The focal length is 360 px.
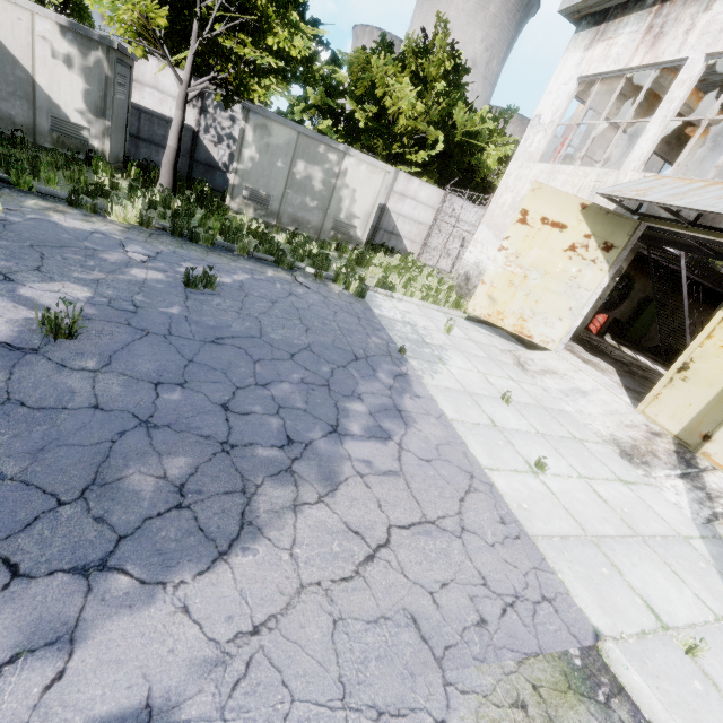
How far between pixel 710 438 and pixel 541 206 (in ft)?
21.5

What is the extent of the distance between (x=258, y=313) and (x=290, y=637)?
5.07 m

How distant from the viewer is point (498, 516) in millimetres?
4066

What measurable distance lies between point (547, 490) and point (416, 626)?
307cm

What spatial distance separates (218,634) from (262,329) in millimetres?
4417

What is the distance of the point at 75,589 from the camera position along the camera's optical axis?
2131 mm

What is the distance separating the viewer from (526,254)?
10133mm

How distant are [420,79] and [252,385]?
61.7 feet

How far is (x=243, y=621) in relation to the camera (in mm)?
2297

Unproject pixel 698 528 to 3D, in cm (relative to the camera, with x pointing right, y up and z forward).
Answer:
(516, -255, 553)

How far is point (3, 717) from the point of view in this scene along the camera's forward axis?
164 centimetres

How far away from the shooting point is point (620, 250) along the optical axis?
371 inches

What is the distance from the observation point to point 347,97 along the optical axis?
55.0 feet

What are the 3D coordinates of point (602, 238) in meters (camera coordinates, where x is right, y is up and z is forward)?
(6.32, 3.21, 9.48)

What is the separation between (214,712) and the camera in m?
1.90

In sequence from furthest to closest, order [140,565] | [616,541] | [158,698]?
1. [616,541]
2. [140,565]
3. [158,698]

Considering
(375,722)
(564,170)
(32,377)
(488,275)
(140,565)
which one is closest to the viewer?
(375,722)

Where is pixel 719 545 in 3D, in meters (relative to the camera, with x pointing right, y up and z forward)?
(5.25, -2.70, 5.31)

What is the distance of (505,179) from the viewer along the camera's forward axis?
1416 centimetres

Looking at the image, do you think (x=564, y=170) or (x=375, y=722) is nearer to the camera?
(x=375, y=722)

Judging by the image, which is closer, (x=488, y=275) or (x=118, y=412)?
(x=118, y=412)

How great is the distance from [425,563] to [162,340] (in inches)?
158

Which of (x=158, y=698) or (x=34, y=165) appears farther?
(x=34, y=165)
